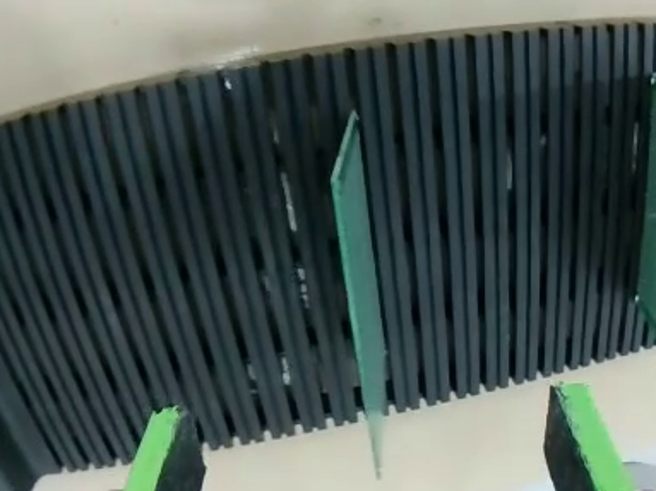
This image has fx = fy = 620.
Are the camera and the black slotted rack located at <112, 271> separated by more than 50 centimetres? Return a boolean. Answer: False
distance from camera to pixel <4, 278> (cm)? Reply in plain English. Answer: In this image, the depth of pixel <4, 278> is roughly 24.3 centimetres.
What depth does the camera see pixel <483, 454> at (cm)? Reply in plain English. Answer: From the lens, pixel <483, 454> is about 35.0 centimetres away.
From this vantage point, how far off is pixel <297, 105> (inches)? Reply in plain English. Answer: Pixel <297, 105> lies at roughly 9.1 inches from the camera.
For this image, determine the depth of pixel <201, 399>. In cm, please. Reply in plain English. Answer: The camera sees pixel <201, 399> at a depth of 28.1 centimetres.
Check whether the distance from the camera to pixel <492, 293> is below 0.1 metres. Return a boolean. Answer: False
